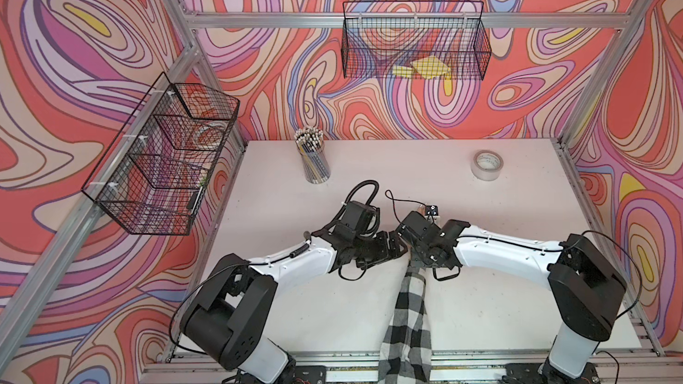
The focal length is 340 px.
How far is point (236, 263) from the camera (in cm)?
47.8
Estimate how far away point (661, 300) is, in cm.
84.3
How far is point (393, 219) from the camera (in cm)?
71.1
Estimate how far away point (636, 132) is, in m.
0.909
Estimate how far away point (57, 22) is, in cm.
57.5
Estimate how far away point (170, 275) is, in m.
0.868
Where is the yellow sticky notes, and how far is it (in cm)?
(430, 66), 92.6 cm
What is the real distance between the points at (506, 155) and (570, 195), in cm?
24.1
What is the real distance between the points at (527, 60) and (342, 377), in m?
1.002
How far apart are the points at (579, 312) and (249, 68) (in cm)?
103.1
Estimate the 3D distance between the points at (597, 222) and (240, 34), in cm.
121.4
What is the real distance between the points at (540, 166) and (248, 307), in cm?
102.3
